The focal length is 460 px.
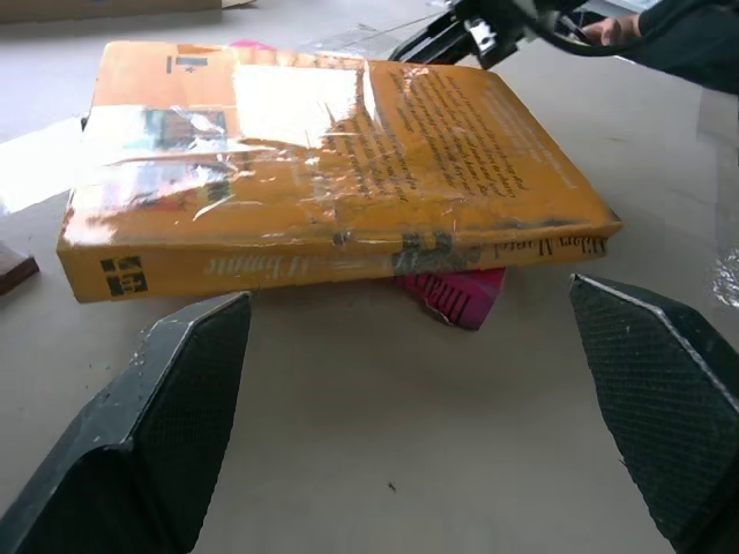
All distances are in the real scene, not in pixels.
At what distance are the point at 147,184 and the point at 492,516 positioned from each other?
0.16 m

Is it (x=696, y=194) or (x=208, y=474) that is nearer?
(x=208, y=474)

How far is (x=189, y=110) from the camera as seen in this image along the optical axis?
0.20 metres

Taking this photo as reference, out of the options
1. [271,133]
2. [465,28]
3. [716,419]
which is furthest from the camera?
[465,28]

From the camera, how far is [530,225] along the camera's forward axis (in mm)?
187

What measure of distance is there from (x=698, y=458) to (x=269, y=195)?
144 millimetres

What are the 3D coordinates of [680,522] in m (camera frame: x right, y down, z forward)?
(0.045, 0.036, 0.066)

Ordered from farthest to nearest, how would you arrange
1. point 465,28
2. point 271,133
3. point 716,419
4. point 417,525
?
point 465,28 → point 271,133 → point 417,525 → point 716,419

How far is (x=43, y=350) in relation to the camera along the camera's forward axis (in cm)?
15.1

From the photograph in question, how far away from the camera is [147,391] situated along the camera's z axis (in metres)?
0.06

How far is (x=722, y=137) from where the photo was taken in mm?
454

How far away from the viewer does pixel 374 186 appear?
0.601ft

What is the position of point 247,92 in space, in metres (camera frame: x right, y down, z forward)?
(-0.057, -0.088, 0.214)

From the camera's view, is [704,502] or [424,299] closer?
[704,502]

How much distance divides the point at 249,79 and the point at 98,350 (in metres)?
0.14

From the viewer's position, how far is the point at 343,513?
0.13 m

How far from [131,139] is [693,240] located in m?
0.33

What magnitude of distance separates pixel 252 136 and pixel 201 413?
0.14 meters

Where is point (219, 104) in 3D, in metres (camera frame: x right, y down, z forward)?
(-0.067, -0.078, 0.203)

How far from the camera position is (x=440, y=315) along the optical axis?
0.662 ft

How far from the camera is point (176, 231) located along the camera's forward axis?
14.6cm

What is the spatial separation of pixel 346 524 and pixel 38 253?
0.514 ft

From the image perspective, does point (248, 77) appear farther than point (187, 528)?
Yes
